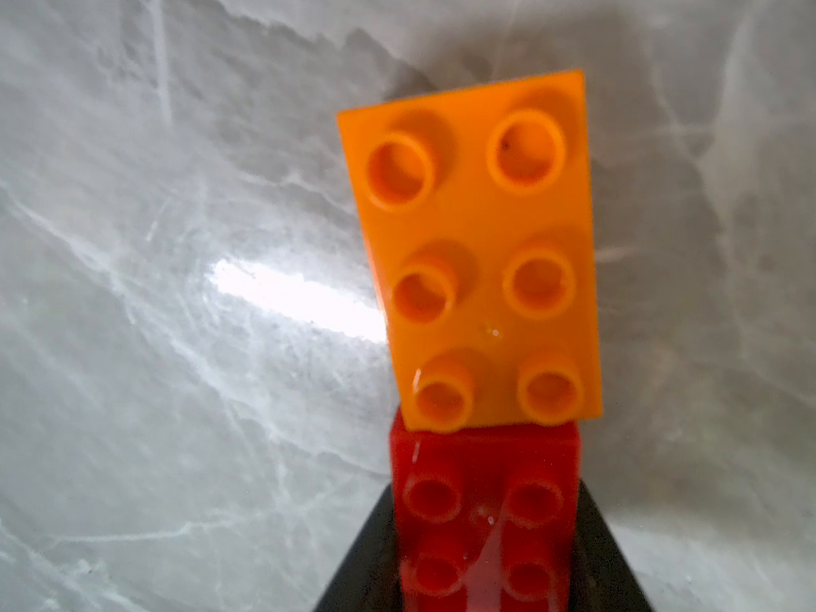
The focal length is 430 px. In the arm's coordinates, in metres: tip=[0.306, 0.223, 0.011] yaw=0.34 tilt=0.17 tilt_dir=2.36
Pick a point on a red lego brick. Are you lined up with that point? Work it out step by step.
Red lego brick: pixel (485, 519)
Going straight down, the gripper lands at: (473, 508)
Error right in the image ≈ 0.003 m
Error up in the image ≈ 0.015 m, ignoring height (the point only appears below the landing spot because of the viewpoint)
Image right, in the arm's axes = (cos(yaw), sin(yaw)) = (cos(0.34), sin(0.34)) = (0.943, 0.333)
Image up, in the arm's axes = (-sin(yaw), cos(yaw)) = (-0.333, 0.943)
Move = error right × image right + error up × image up = 0.003 × (0.943, 0.333) + 0.015 × (-0.333, 0.943) = (-0.002, 0.015) m
New position = tip + move = (0.306, 0.223) + (-0.002, 0.015) = (0.304, 0.238) m
Length of the move = √((-0.002)² + 0.015²) = 0.015 m
Lined up (within 0.02 m)? 0.015 < 0.02, so yes
